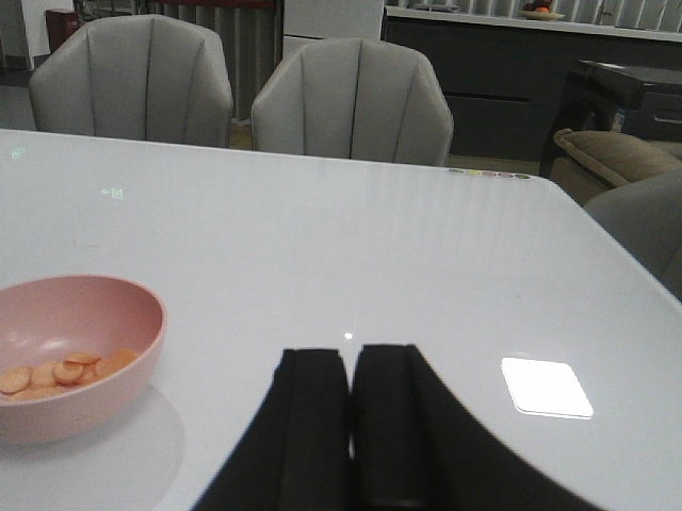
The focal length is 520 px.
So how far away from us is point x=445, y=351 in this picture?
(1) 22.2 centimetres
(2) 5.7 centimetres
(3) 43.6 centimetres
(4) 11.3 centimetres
3
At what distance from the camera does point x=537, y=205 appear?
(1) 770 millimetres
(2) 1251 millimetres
1
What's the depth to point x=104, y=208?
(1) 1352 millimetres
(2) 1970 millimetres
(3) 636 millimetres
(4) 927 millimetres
3
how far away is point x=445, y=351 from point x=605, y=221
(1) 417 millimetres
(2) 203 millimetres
1
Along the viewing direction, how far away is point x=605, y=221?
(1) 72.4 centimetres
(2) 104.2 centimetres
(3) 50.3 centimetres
1
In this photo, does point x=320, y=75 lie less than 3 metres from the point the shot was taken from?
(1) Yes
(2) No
1
